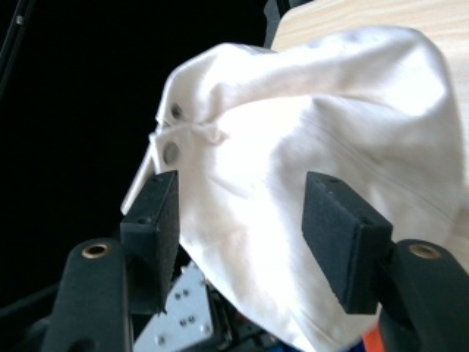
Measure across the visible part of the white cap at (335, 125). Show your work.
Actual size ≈ 16.9 cm
Endpoints: (205, 274), (418, 32)
Size in the image = √((418 − 205)² + (274 − 32)²) = 322 px
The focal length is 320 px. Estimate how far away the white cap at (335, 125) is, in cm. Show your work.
Distance = focal length × actual size ÷ size in the image = 320 × 16.9 ÷ 322 = 16.8 cm
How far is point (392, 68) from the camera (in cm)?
15.8
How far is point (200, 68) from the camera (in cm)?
19.1
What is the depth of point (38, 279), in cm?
111.9
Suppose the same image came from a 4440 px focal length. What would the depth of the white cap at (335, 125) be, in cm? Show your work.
Distance = focal length × actual size ÷ size in the image = 4440 × 16.9 ÷ 322 = 233.0 cm
